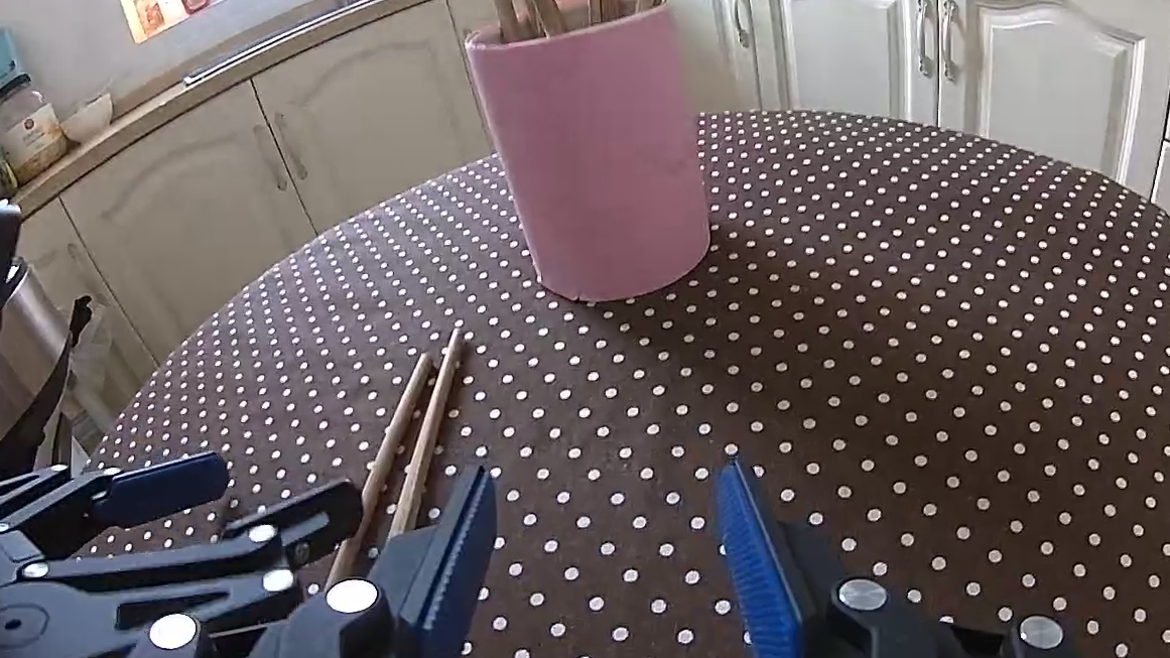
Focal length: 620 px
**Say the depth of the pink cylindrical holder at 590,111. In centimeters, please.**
That's 19.8 centimeters.

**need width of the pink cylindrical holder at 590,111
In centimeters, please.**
My estimate is 7.4 centimeters.

